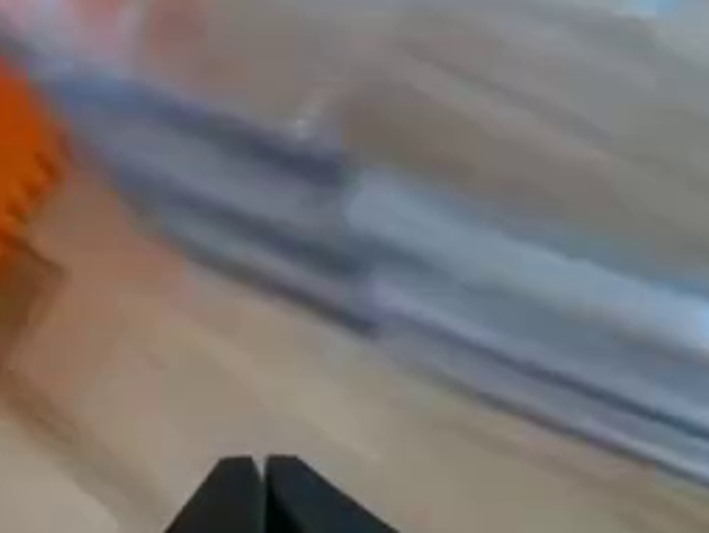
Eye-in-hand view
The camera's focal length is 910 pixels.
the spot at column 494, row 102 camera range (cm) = 23.2
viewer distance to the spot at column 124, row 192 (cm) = 23.4
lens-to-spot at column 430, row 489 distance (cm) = 20.6
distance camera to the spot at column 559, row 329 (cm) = 21.3
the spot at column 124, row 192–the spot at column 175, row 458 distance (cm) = 7.1
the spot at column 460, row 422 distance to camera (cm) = 20.9
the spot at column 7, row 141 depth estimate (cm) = 20.0
